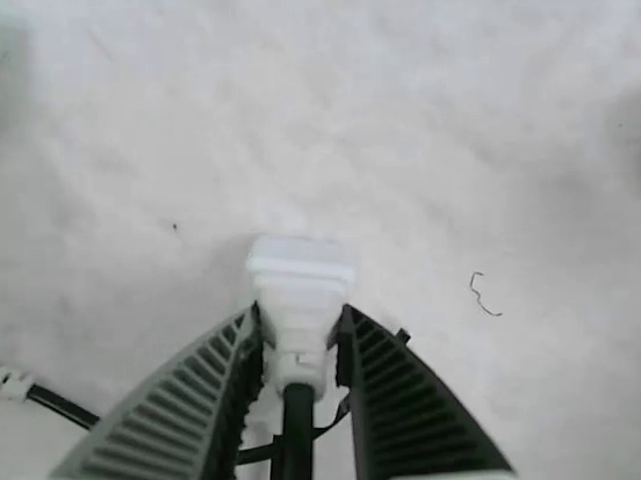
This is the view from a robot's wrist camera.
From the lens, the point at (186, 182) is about 14.7 centimeters away.
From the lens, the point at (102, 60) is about 13.8 centimeters away.
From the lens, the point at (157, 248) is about 15.4 centimeters away.
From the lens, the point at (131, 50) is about 13.7 centimeters away.
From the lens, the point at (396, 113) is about 14.0 centimeters away.
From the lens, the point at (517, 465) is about 17.3 centimeters away.
